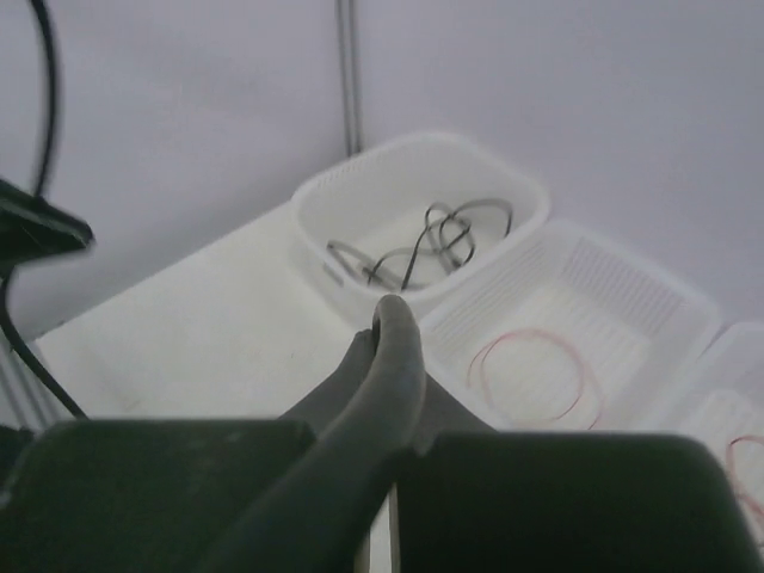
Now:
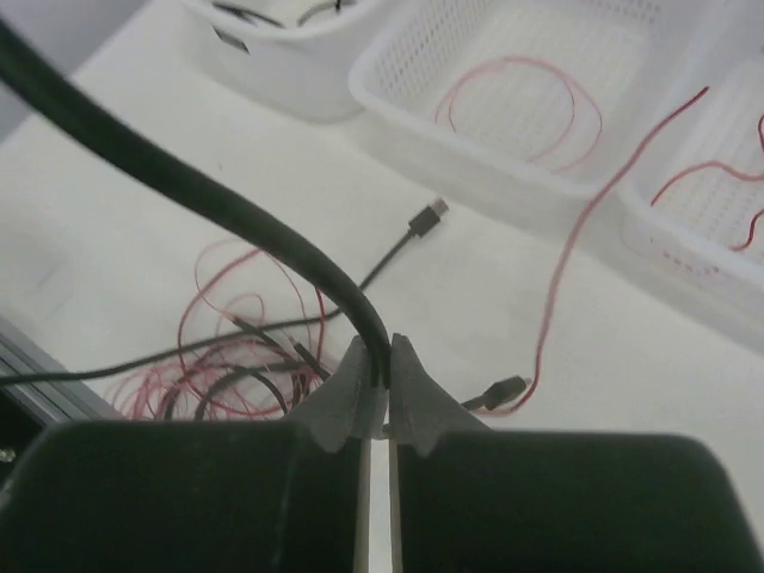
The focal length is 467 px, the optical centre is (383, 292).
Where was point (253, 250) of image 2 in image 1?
hidden
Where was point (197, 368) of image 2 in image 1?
hidden
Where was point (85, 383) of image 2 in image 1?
hidden
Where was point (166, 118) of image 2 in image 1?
[262, 303]
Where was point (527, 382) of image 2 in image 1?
out of view
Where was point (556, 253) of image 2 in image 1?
hidden
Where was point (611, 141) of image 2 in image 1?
[608, 427]
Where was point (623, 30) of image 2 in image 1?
[632, 334]
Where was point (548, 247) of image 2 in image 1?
hidden
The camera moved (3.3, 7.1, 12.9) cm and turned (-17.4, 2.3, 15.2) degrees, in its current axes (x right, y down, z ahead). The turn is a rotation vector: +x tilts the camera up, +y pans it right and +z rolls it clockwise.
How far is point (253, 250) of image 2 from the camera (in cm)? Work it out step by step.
In image 1: hidden, so can't triangulate
Estimated depth: about 49.9 cm
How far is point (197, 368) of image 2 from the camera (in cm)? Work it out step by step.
In image 1: hidden, so can't triangulate
Estimated depth: about 45.2 cm
